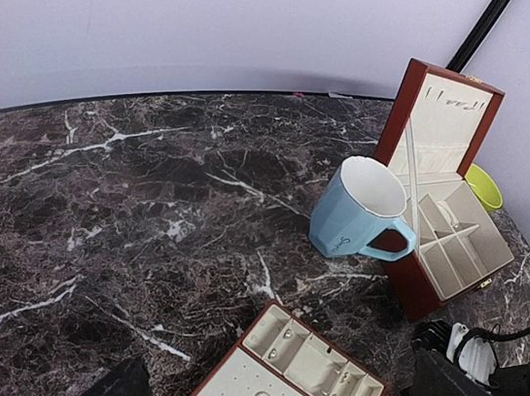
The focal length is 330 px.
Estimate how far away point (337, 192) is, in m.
0.33
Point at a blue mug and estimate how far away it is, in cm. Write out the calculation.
Location: (338, 232)
Endpoints: (361, 253), (368, 157)
Size in the image = √((368 - 361)² + (253 - 157)²) = 96 px
Actual size ≈ 11.1 cm
Depth = focal length · actual size / size in the image = 330 · 11.1 / 96 = 38.2 cm
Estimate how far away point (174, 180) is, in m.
0.40
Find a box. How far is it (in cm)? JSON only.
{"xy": [283, 380], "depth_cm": 27.2}
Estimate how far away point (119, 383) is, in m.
0.08
